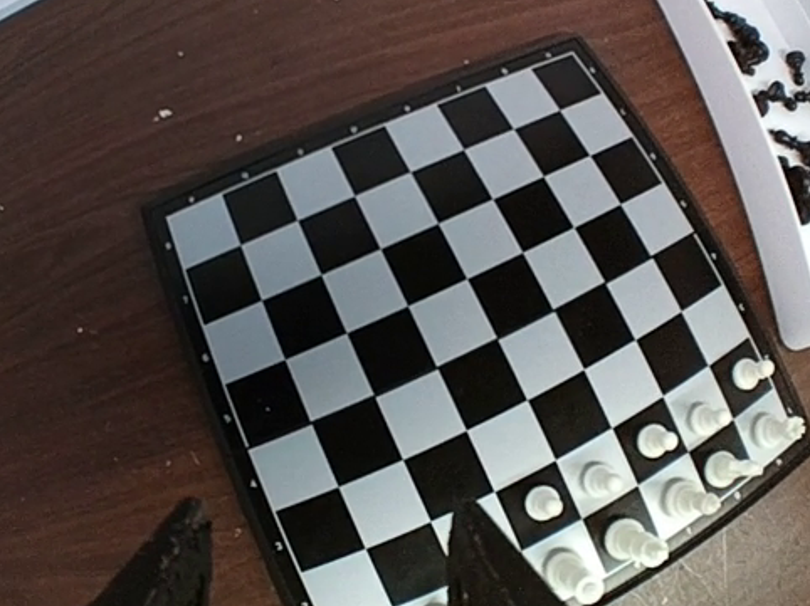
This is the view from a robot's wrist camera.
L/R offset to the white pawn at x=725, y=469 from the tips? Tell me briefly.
Roughly 19.0 centimetres to the right.
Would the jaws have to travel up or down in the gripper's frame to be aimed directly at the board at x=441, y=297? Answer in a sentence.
For pointing at the board at x=441, y=297, the required vertical shift in the tool frame is down.
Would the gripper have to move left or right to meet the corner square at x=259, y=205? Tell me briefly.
Left.
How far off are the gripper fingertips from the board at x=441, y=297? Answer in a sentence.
It measures 18.1 centimetres.
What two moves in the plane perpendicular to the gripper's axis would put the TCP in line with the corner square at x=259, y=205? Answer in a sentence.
Shift 3.7 centimetres to the left and 2.0 centimetres down.
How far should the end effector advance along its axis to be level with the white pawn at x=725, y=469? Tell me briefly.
Something like 8.3 centimetres.
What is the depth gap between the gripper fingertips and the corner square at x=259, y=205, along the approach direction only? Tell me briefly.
About 20.9 centimetres.
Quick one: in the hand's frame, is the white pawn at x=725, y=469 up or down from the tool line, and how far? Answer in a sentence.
The gripper's vertical error to the white pawn at x=725, y=469, expressed in its own frame, is 10.2 centimetres down.
